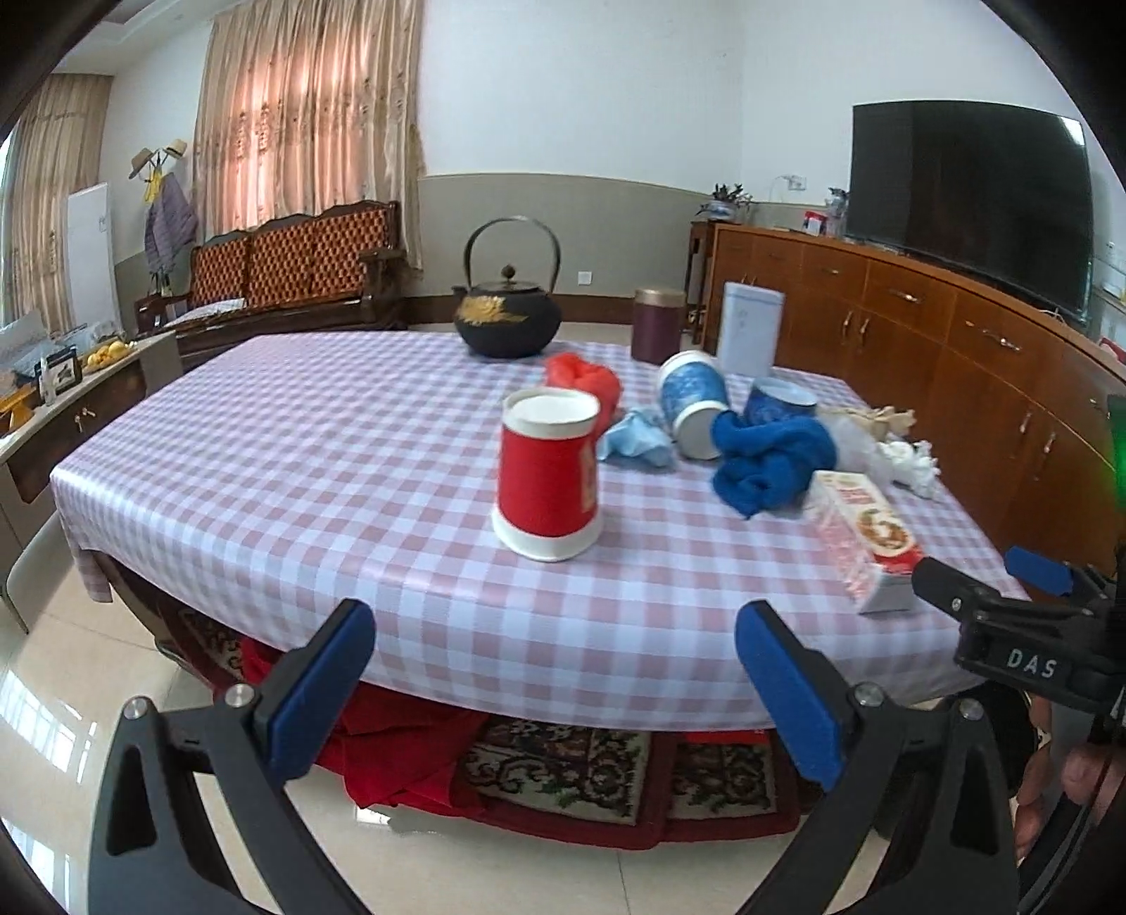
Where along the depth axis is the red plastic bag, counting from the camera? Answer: ~34.9 cm
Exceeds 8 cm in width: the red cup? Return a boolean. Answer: false
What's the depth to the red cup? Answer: ~23.2 cm
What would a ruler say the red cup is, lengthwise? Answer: ~10.2 cm
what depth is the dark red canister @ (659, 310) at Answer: ~52.4 cm
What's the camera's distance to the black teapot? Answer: ~50.9 cm
